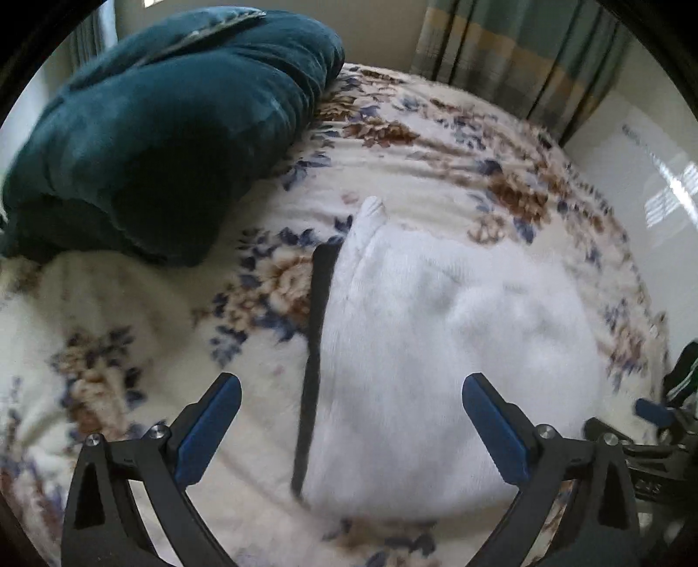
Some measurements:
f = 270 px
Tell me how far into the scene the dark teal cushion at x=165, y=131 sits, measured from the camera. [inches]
about 5.7 inches
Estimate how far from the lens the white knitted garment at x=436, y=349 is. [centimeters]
about 17.1 centimeters
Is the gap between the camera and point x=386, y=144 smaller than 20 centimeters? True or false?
false
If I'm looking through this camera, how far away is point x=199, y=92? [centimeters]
about 16.3 centimeters
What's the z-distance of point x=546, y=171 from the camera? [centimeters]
about 51.4 centimeters
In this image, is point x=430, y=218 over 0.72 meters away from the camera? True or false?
false
